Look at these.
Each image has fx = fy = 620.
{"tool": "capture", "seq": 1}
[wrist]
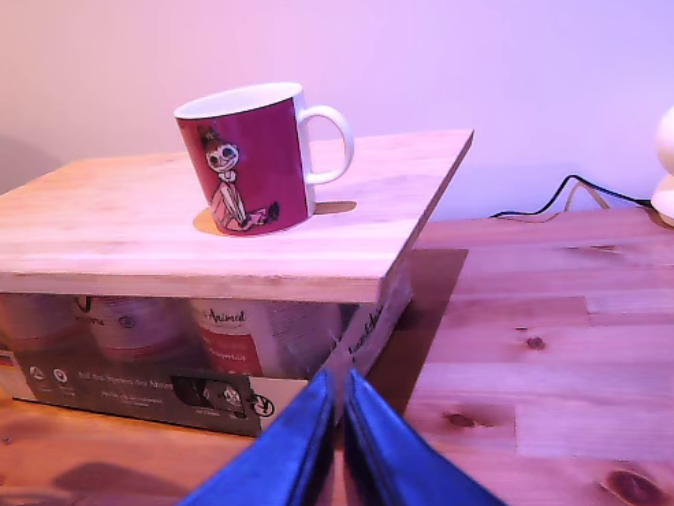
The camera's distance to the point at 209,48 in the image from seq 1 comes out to 0.70m.
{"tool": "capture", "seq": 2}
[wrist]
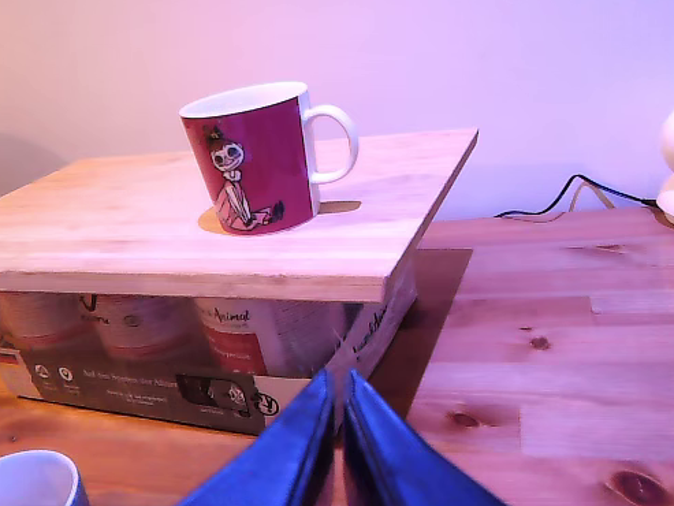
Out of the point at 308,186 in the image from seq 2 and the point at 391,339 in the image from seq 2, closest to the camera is the point at 308,186 in the image from seq 2.
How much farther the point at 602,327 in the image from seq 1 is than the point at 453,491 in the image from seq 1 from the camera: 0.40m.
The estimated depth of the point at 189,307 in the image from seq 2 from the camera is 0.44m.
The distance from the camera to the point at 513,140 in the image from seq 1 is 0.67m.
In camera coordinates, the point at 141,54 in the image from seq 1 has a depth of 0.72m.
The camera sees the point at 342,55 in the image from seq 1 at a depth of 0.67m.
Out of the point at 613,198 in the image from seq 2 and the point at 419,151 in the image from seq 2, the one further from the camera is the point at 613,198 in the image from seq 2.
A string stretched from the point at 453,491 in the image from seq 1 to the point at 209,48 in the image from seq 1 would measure 0.69m.
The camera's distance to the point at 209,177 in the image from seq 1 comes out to 0.39m.
